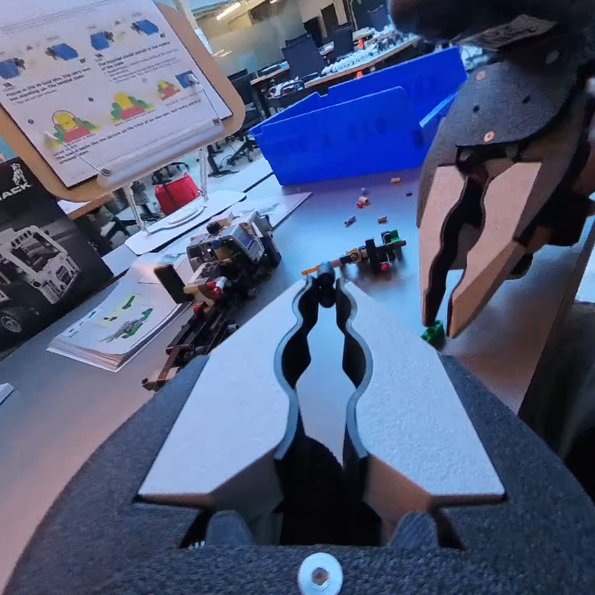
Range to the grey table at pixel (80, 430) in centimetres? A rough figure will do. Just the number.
31
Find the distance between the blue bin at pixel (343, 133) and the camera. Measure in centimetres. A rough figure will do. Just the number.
54
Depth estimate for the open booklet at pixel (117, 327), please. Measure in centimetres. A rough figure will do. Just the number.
44
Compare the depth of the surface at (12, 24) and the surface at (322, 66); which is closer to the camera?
surface at (12, 24)
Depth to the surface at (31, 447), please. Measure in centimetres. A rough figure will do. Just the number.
31
